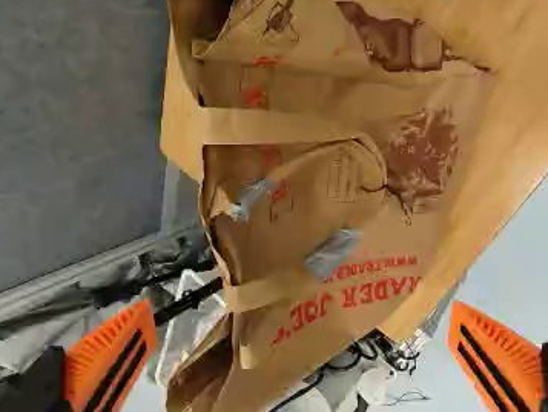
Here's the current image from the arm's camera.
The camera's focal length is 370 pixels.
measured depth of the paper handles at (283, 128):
24.9 cm
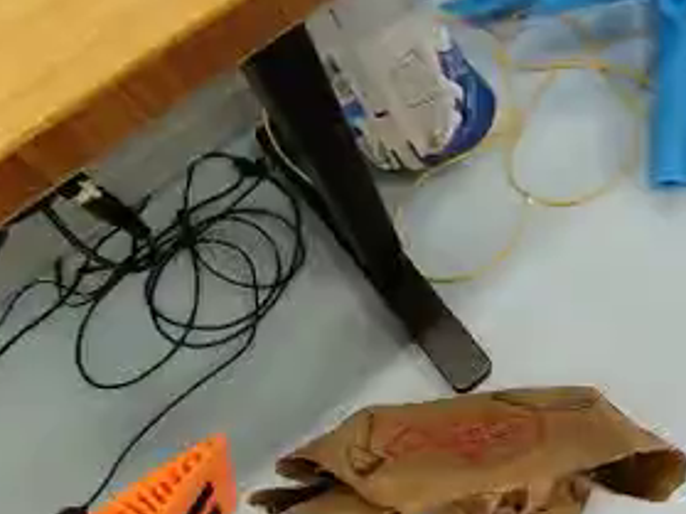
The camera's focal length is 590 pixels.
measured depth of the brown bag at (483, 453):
56.9 cm
